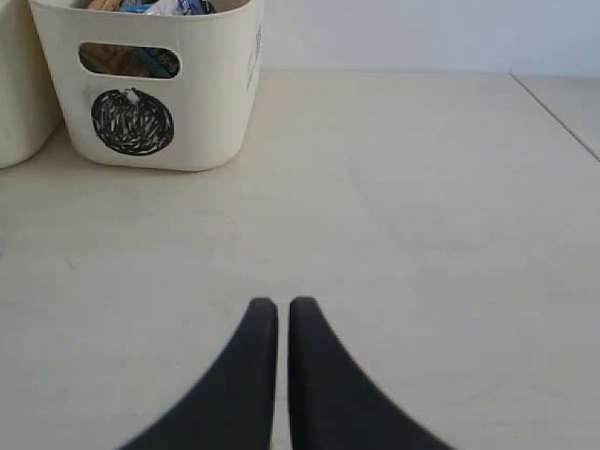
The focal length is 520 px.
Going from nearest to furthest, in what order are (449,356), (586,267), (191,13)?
(449,356)
(586,267)
(191,13)

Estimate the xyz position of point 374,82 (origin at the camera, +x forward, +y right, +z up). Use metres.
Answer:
(0.654, 0.094, 0.180)

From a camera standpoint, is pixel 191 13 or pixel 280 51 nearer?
pixel 191 13

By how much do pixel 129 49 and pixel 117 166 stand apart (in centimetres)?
10.5

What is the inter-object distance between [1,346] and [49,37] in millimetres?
225

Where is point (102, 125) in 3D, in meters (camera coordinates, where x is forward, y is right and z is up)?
(0.434, -0.166, 0.084)

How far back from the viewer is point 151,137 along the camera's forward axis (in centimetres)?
43.9

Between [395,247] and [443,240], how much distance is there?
0.041 metres

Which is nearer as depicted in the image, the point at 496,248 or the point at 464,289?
the point at 464,289

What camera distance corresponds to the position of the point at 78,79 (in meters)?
0.407

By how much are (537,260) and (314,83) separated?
0.347 meters

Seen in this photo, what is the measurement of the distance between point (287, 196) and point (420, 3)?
0.330 metres

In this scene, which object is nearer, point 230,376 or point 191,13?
point 230,376

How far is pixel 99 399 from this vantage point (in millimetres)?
297

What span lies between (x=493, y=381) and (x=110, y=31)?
0.348m

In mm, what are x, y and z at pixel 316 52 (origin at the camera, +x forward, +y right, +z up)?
(652, 22, 218)

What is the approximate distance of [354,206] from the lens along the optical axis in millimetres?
449

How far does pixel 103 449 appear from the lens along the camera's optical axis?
276 mm

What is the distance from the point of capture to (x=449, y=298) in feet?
1.223

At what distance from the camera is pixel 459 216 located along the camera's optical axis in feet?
1.469

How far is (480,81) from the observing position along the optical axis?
0.675 meters

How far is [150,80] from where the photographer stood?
401mm

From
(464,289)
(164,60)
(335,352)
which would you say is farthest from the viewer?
(164,60)
